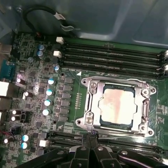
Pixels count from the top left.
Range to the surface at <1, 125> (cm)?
Looks like 17.7 centimetres.
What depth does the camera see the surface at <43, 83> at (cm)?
Its depth is about 19.5 centimetres.
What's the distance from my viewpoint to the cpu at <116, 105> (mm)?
The cpu at <116, 105> sits about 182 millimetres away.
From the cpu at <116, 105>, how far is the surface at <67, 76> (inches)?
3.0 inches
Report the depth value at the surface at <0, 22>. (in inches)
That's 5.4 inches.
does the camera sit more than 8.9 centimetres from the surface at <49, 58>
Yes
